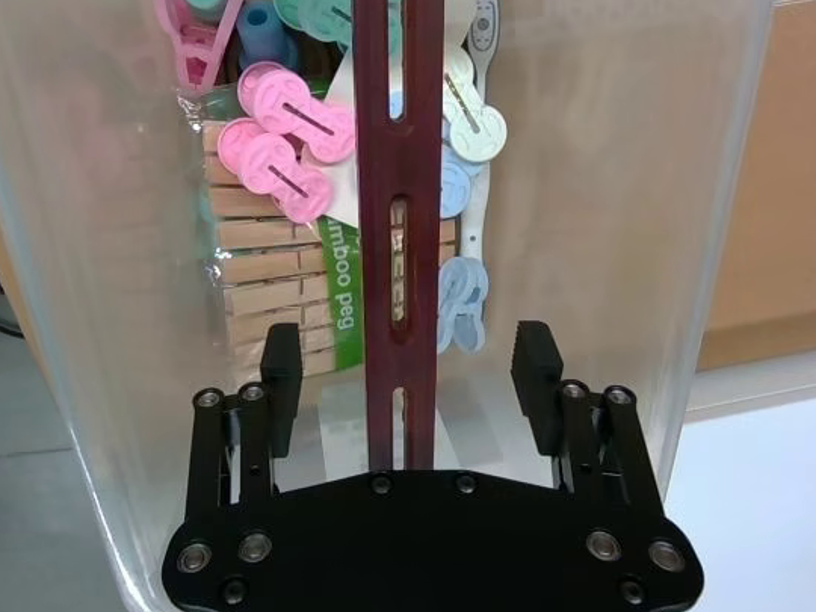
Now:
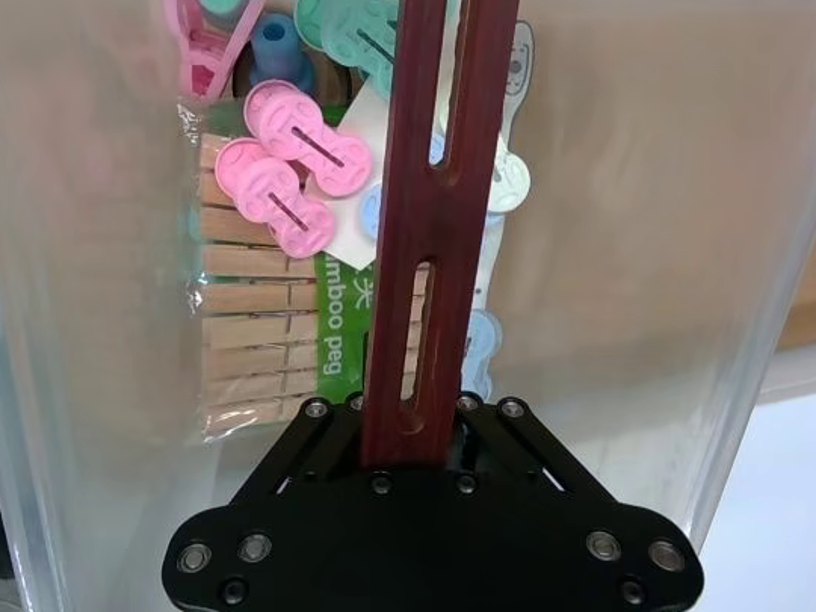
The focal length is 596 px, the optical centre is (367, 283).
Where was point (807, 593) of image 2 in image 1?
[774, 586]
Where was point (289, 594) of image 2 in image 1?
on the gripper
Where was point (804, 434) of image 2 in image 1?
[788, 437]
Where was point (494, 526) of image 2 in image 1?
on the gripper
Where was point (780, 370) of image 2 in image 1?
[768, 377]
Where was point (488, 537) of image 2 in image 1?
on the gripper
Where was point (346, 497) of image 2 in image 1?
on the gripper
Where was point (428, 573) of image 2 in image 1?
on the gripper
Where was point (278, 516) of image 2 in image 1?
on the gripper
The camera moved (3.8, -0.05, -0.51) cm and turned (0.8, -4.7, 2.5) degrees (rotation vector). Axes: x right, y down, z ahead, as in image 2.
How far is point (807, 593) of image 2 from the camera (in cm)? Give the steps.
In image 1: (774, 586)
Lens distortion: small
Without the rotation = (774, 586) rotated by (-0.8, 4.7, -2.5) degrees = (868, 596)
Disparity in x = 868 - 807 = 61 px
Pixels from centre = 868 - 367 = 501 px
Depth = (focal length × move right - pixels from centre × move ahead) / disparity = (596 × 3.8 - 501 × (-0.51)) / 61 = (2264.8 - (-255.51)) / 61 = 2520.31 / 61 = 41.3 cm
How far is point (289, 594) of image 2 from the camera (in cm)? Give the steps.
In image 1: it moves with the camera, so can't triangulate
Depth by eye ≈ 10.2 cm
